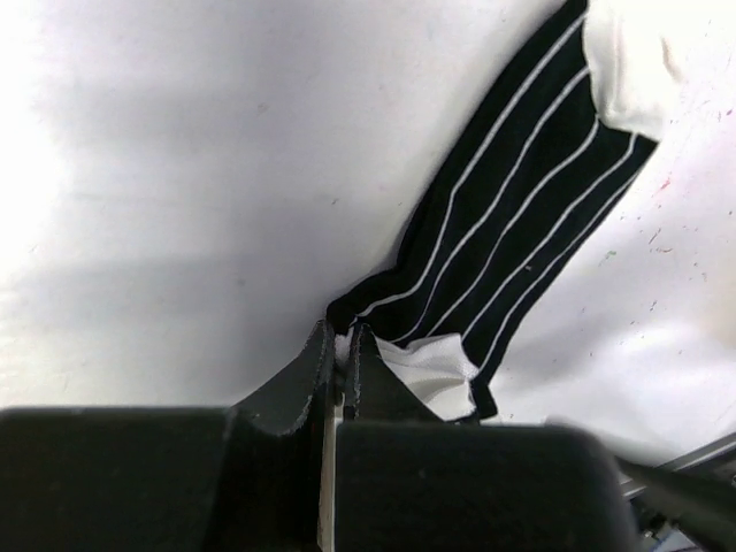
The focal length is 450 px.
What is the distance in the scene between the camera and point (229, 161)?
0.114 m

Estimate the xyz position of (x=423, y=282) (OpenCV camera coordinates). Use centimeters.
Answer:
(2.0, 0.1, 15.4)

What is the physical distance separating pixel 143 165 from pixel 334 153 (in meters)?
0.049

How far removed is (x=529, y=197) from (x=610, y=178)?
0.131ft

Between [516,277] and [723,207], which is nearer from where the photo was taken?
[516,277]

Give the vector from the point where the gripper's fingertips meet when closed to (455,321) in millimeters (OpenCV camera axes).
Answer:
(40, -1, 24)

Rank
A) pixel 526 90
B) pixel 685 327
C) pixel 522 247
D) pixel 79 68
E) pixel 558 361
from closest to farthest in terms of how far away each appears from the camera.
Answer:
pixel 79 68 → pixel 526 90 → pixel 522 247 → pixel 558 361 → pixel 685 327

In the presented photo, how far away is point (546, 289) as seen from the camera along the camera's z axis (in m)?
0.195

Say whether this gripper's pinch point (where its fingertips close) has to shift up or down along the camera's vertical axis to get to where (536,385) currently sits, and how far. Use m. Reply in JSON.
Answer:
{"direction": "down", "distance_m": 0.038}

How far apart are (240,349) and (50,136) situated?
0.249 ft

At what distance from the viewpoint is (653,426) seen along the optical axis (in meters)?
0.341

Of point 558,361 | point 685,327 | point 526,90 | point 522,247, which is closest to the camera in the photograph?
point 526,90

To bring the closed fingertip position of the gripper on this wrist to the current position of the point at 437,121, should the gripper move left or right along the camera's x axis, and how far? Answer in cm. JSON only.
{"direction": "right", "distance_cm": 2.7}

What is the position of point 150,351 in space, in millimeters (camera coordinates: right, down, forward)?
(-62, 21, 129)

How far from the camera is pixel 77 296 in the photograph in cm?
11.3

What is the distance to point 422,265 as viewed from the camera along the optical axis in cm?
15.2

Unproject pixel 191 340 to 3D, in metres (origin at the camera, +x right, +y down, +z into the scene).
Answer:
(-0.052, 0.018, 0.133)

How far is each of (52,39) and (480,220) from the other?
12.5 cm

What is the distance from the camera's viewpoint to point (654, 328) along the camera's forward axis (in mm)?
265

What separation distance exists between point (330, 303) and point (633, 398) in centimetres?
25.2

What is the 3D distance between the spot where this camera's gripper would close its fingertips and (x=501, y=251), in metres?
0.066

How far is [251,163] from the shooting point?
0.384 ft

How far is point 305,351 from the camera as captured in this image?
0.114 meters

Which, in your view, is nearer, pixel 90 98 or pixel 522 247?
pixel 90 98

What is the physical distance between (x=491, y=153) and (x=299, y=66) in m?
0.068

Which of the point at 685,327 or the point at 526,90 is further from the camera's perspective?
the point at 685,327

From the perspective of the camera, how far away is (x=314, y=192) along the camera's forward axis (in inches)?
5.07
